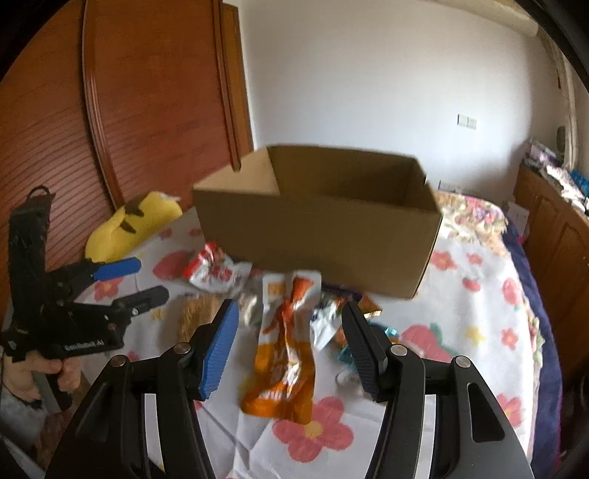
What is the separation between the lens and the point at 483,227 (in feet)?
2.62

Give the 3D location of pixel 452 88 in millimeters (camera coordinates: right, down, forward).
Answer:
(1201, -1145, 1145)

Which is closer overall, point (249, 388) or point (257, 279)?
point (249, 388)

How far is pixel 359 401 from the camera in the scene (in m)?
0.17

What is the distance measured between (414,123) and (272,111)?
126.0cm

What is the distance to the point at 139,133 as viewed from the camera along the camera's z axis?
2.073ft

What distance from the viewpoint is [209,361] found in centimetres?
6.3

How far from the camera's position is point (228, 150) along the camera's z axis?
1.11m

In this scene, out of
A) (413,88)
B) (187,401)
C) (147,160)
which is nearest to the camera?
(187,401)

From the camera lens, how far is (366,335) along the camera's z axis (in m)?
0.08

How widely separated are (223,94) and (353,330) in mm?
1205

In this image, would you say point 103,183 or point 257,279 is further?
point 103,183

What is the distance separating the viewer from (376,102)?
4.940 feet

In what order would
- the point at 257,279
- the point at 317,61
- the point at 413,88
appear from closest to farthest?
the point at 257,279 → the point at 413,88 → the point at 317,61

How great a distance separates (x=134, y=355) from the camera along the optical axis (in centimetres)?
19.9

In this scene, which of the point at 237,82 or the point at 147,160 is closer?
the point at 147,160

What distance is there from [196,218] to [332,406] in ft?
1.43

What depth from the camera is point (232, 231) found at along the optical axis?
0.29m

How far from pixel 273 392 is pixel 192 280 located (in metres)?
0.19

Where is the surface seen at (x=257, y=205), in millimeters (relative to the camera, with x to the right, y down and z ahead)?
(-41, -38, 252)

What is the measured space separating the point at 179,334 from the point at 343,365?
0.17 m

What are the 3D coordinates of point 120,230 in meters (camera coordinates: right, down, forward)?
(-0.541, -0.030, 0.568)

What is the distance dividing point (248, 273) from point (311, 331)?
5.18 inches
